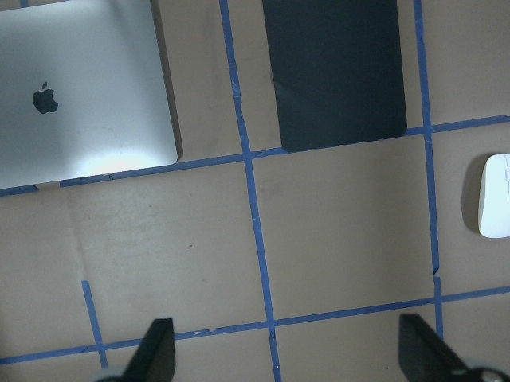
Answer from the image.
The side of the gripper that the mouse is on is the right.
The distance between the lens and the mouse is 471 mm.
